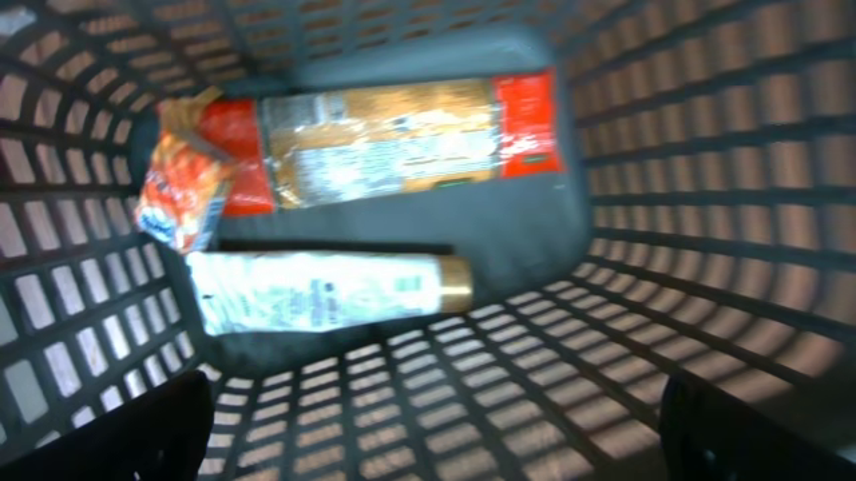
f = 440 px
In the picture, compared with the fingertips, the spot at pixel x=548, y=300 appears higher.
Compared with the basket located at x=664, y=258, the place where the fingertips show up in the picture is lower.
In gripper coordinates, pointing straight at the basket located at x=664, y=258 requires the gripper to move down.
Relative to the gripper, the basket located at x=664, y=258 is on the right.
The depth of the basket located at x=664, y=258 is 0.325 m.
